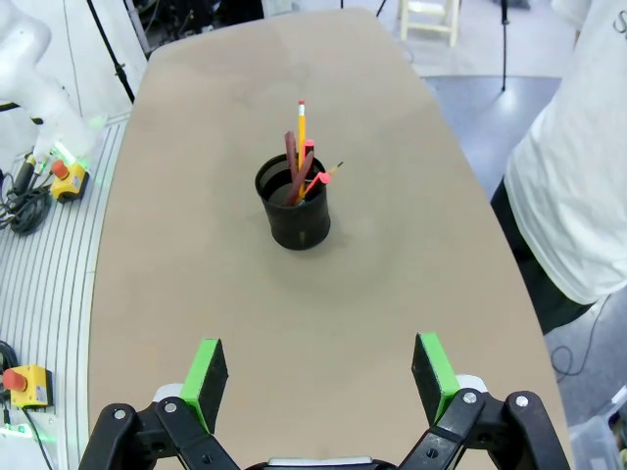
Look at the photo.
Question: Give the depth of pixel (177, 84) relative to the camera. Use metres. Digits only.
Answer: 0.697

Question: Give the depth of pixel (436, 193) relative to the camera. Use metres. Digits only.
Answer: 0.497

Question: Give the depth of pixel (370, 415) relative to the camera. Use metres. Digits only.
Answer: 0.360

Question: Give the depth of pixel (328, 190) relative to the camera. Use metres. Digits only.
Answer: 0.513

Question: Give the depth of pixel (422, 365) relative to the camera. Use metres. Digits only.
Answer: 0.123

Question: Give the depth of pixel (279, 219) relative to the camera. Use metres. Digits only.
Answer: 0.415

